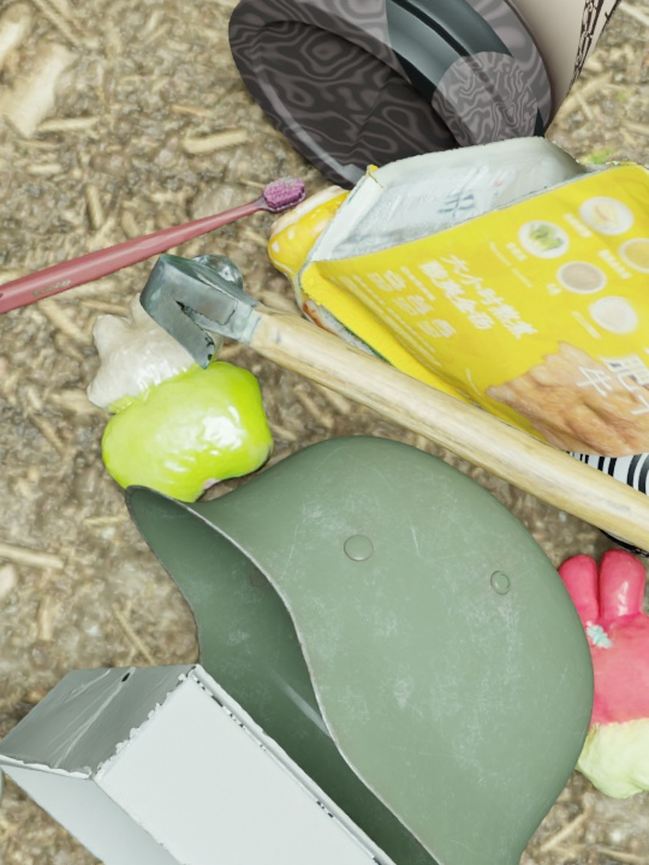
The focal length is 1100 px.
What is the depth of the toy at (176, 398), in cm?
59.7
